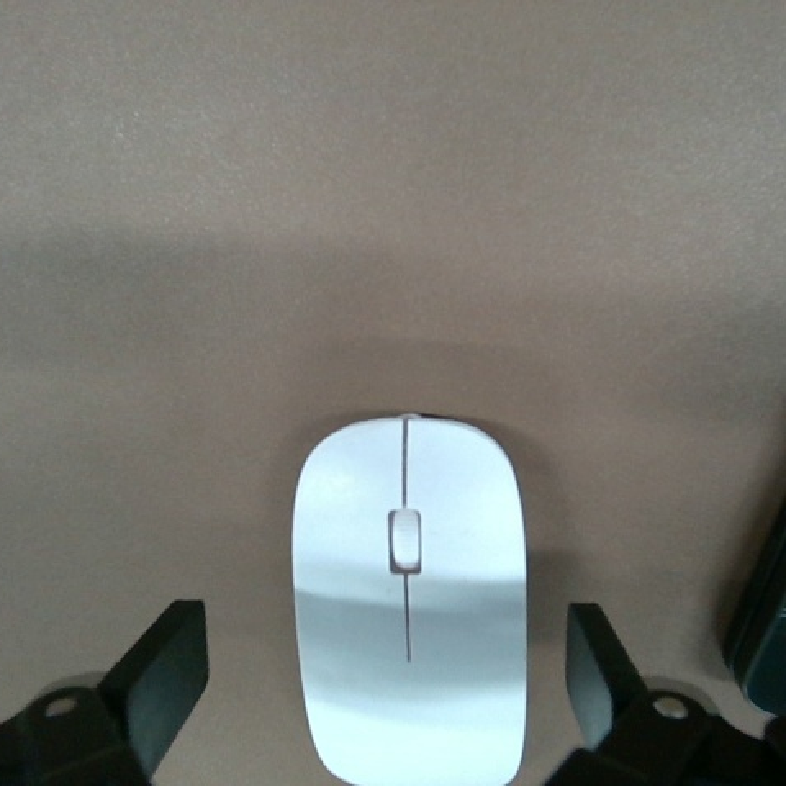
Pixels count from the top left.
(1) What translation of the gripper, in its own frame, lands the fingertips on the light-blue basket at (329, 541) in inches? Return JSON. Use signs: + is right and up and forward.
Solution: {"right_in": null, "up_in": null, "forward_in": null}
